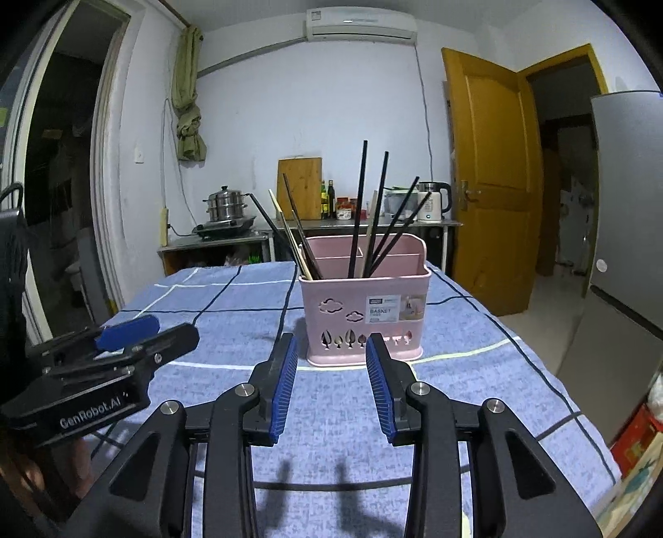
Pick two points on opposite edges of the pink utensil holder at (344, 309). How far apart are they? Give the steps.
Real size ≈ 13.5 cm
Edges: (303, 302), (425, 296)
Size in the image = √((425 - 303)² + (302 - 296)²) = 122 px
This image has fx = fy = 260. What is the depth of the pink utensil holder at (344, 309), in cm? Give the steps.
Distance from the camera = focal length × real size / size in the image = 260 × 13.5 / 122 = 28.8 cm
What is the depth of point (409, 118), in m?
1.524
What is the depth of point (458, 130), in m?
1.228
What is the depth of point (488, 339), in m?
0.299
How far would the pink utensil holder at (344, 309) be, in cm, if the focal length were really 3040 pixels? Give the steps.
Distance from the camera = focal length × real size / size in the image = 3040 × 13.5 / 122 = 336.4 cm
